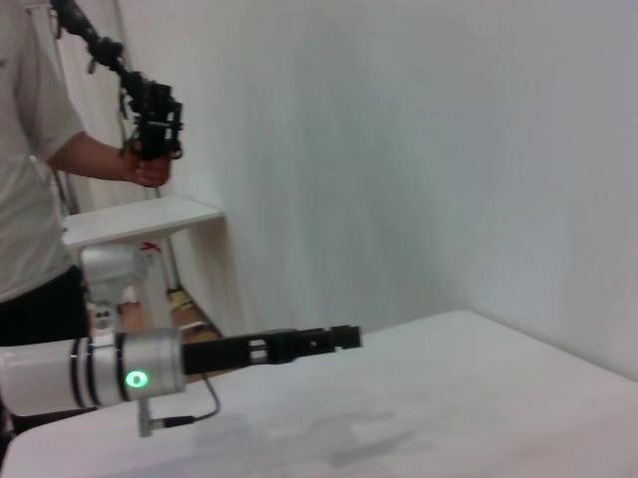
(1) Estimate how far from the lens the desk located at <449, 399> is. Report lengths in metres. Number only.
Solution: 0.618
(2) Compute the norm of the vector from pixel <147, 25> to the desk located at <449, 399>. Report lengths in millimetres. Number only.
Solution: 2123
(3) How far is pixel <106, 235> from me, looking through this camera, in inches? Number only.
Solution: 71.3
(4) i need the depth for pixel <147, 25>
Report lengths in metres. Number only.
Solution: 2.319
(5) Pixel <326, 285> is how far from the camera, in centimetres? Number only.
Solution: 128.0
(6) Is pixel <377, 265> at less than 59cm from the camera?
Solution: no
